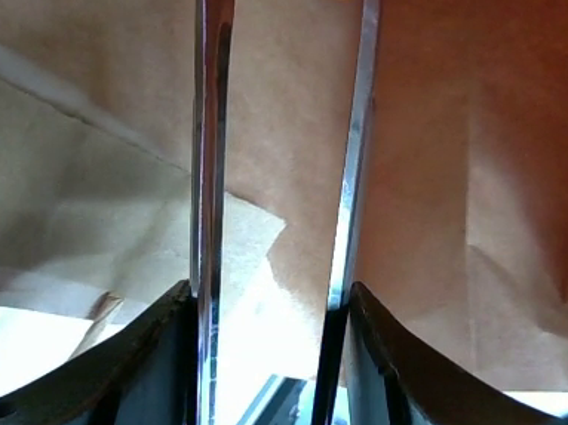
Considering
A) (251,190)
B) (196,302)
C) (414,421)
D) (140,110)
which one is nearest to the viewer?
(414,421)

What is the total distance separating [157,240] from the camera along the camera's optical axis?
0.158 meters

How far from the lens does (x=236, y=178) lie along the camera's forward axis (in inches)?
6.81

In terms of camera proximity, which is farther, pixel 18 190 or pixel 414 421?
pixel 18 190

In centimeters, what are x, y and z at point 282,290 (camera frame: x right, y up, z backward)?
(0.0, -2.5, -18.5)

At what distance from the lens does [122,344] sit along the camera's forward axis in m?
0.100

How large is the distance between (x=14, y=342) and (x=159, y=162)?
0.074 m

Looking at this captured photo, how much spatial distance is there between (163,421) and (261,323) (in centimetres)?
8.5

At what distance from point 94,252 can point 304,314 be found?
7.0 cm

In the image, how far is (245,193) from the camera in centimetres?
17.5

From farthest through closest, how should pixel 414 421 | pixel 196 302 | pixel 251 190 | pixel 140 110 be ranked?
1. pixel 251 190
2. pixel 140 110
3. pixel 196 302
4. pixel 414 421

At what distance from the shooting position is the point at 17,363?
18.2 centimetres

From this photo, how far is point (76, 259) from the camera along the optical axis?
15.2 centimetres

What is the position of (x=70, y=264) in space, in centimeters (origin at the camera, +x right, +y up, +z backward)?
(-5.5, -1.3, -15.1)

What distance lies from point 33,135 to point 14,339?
0.239 ft

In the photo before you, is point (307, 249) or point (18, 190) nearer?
point (18, 190)

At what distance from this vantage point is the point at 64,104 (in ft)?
0.456

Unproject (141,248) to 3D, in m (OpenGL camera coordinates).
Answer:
(-0.038, -0.009, -0.157)

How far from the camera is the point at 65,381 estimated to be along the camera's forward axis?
85 mm

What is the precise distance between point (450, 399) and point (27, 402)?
0.055 m

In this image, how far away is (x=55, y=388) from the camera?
82 mm

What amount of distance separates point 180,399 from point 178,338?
0.013 meters

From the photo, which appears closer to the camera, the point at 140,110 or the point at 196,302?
the point at 196,302
